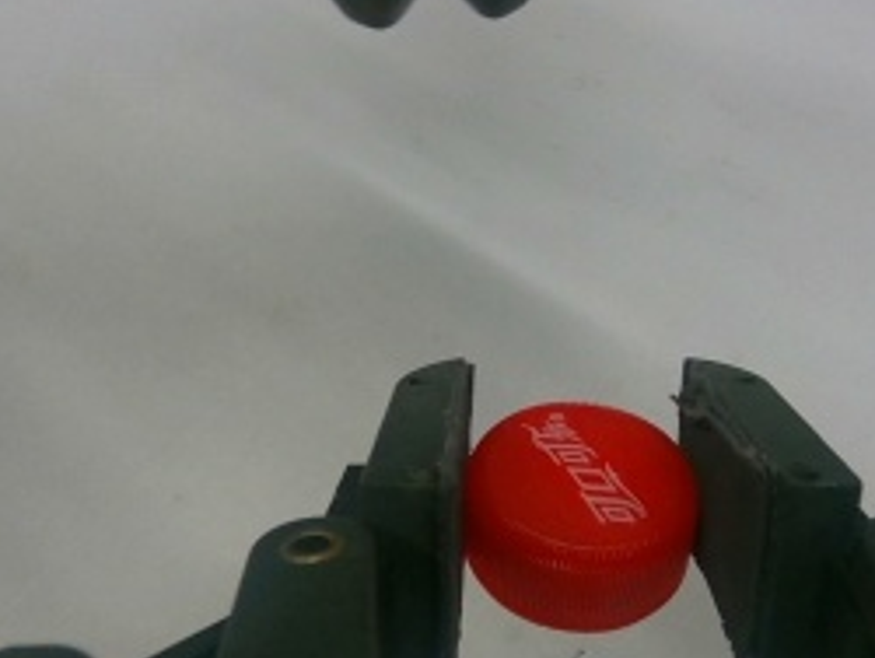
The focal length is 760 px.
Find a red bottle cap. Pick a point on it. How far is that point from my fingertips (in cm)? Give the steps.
Where the fingertips would meet: pixel (569, 421), depth ≈ 11.2 cm
Red bottle cap: pixel (582, 516), depth ≈ 8.6 cm
Ahead = object depth − fingertip depth = 8.6 − 11.2 = -2.6 cm
Right of the fingertips ≈ -0.1 cm
Down from the fingertips ≈ 0.9 cm
Straight-line distance = √(ahead² + right² + down²) = √((-2.6)² + (-0.1)² + 0.9²) = 2.8 cm
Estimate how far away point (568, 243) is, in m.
0.233
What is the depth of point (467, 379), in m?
0.105
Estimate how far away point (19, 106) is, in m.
0.287
